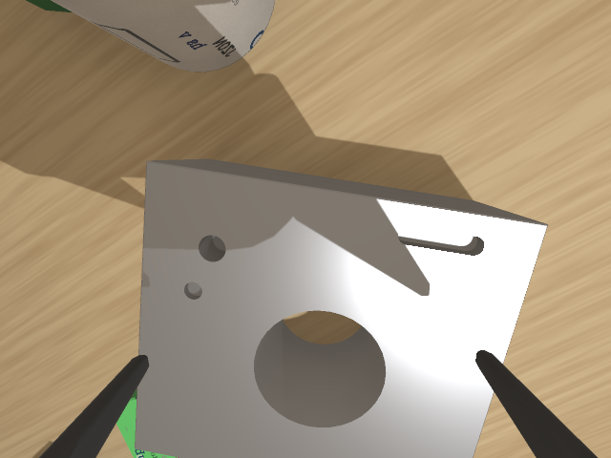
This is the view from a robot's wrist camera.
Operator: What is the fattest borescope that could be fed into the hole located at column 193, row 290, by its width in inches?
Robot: Approximately 0.3 inches.
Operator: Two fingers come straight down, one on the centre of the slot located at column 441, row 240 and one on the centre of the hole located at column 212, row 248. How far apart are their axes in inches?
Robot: Approximately 3.1 inches.
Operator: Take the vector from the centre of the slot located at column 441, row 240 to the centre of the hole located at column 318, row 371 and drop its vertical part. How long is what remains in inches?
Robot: Approximately 2.6 inches.
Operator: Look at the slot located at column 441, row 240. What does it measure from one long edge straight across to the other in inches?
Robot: Approximately 0.3 inches.
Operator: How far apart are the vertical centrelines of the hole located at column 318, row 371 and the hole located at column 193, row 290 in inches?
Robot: Approximately 2.2 inches.
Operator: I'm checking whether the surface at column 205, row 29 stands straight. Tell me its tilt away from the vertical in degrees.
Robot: Approximately 0°.
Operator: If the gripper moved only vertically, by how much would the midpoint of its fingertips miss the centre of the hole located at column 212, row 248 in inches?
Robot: Approximately 1.7 inches.
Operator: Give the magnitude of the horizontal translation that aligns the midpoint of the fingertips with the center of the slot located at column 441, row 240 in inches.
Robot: Approximately 2.0 inches.
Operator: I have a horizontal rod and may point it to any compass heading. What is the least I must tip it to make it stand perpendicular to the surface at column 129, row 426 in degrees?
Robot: Approximately 90°.
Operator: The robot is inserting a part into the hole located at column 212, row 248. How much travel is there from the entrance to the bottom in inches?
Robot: Approximately 0.6 inches.
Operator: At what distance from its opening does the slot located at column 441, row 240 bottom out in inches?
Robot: Approximately 0.2 inches.
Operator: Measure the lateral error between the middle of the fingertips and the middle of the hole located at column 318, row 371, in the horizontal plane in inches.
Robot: Approximately 1.0 inches.
